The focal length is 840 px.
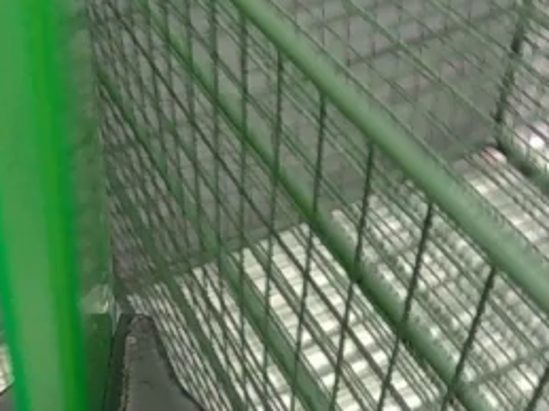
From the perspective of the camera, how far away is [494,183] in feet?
1.481

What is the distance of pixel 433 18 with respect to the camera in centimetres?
40.5

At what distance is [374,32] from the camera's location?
1.291ft

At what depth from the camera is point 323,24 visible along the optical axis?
376 millimetres

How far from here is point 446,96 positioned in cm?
44.2

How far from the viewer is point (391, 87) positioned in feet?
1.385
